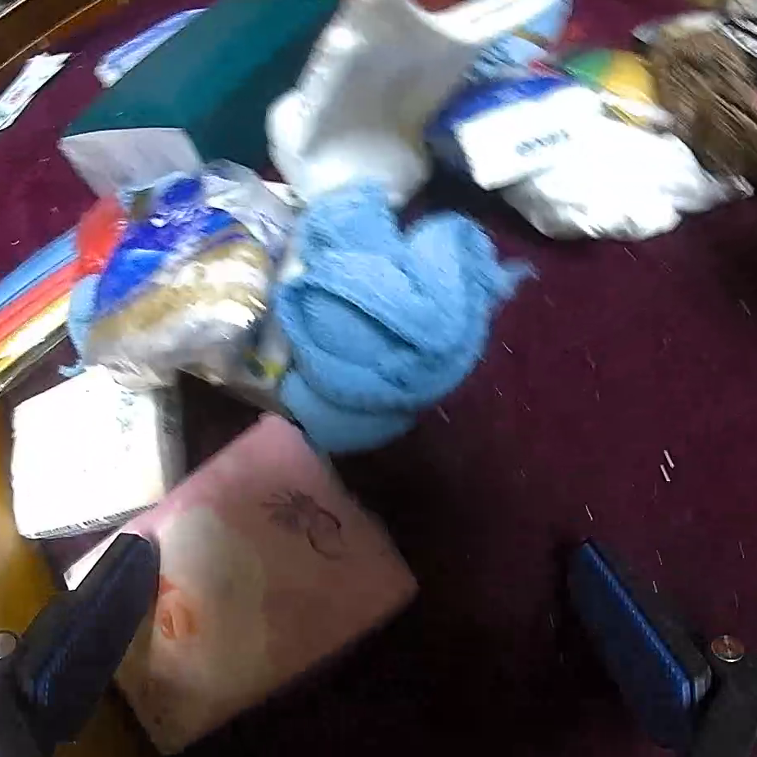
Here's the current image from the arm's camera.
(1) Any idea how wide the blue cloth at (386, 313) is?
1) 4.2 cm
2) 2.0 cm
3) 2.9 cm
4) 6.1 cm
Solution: 1) 4.2 cm
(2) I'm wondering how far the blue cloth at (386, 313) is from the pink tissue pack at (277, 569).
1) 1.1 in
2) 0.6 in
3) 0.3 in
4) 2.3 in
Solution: 4) 2.3 in
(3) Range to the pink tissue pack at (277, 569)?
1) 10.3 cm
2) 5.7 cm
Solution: 1) 10.3 cm
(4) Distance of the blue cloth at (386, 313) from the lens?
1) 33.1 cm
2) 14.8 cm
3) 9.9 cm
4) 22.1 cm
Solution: 3) 9.9 cm
